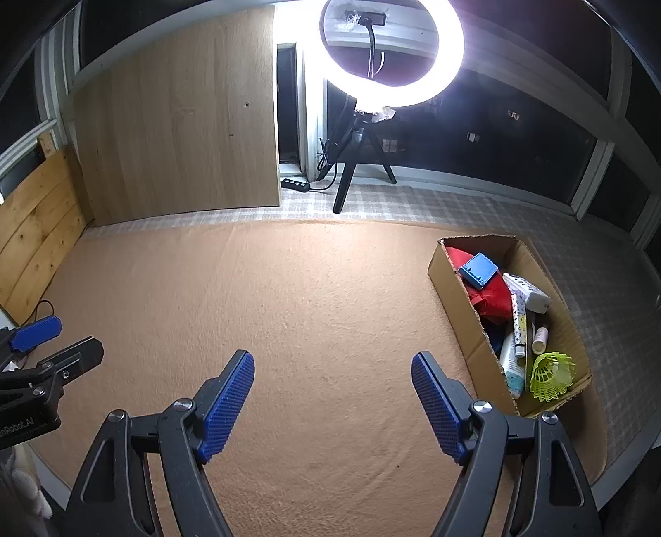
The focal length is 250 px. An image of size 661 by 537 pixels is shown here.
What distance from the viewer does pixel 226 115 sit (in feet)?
1.165

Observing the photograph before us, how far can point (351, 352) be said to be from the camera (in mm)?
288

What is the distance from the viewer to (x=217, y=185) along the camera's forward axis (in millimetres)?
443

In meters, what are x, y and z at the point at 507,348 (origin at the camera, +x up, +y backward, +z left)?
(-0.076, -0.252, -0.215)

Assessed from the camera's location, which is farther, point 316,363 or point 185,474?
point 316,363

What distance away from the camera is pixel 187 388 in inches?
9.87

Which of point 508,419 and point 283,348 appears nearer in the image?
point 508,419

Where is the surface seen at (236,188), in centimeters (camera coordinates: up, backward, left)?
(19.2, -45.0, 18.6)

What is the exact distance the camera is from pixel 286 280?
1.167 ft

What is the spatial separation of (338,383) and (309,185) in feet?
1.347

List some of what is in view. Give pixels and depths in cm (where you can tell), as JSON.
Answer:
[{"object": "tripod", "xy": [352, 161], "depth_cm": 42.3}, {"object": "wooden board", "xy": [178, 141], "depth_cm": 37.4}, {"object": "orange cloth", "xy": [310, 314], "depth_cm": 32.1}, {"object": "blue square case", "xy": [478, 271], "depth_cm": 28.1}, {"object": "open cardboard box", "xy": [450, 285], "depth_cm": 29.5}, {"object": "yellow-green shuttlecock", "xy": [552, 374]}]

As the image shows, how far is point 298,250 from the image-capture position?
395 mm

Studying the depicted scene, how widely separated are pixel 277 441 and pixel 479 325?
24.3 cm

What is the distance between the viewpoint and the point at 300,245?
40.2 cm

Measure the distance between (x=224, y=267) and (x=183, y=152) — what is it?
0.269 meters

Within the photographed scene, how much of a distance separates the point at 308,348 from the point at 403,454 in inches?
6.37

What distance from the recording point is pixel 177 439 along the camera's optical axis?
0.173ft

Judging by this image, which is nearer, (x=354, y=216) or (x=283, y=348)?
(x=283, y=348)
